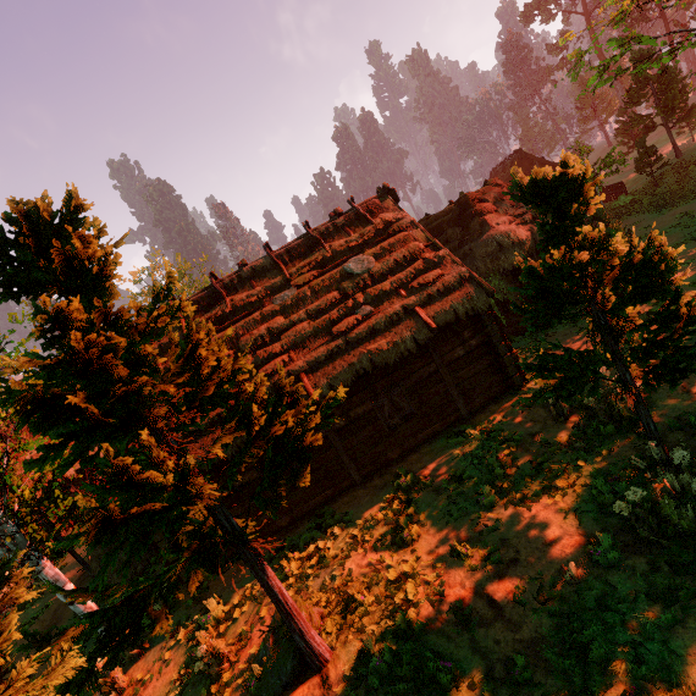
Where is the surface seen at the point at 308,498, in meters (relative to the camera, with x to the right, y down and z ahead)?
(-1.23, 4.68, 12.05)

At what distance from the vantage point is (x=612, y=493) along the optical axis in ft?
24.3

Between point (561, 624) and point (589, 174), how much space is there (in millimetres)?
7068

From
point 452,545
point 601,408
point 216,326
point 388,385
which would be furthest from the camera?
point 216,326

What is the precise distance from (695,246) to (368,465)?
17474 millimetres

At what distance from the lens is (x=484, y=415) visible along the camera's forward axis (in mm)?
12168

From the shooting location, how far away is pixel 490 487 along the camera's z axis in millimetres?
9081

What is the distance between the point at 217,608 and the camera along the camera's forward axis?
9654 mm

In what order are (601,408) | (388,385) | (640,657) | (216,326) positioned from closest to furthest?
(640,657), (601,408), (388,385), (216,326)

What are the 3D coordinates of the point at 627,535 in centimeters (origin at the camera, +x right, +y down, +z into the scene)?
(478, 321, 656)

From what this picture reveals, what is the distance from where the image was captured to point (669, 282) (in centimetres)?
585

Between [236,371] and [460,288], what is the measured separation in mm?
7717

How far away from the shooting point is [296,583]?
911cm

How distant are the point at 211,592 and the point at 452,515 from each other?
23.7 ft

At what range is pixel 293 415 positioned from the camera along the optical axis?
248 inches

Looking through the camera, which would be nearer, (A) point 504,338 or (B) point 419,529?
(B) point 419,529

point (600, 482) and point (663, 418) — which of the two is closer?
point (600, 482)

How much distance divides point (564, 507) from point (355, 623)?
15.3 ft

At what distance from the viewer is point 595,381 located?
755 cm

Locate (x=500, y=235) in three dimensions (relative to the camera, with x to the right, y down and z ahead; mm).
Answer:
(6177, -4575, 15863)

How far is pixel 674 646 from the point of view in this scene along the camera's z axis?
190 inches

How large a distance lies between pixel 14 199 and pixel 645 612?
1059 cm

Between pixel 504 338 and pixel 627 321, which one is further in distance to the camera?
pixel 504 338
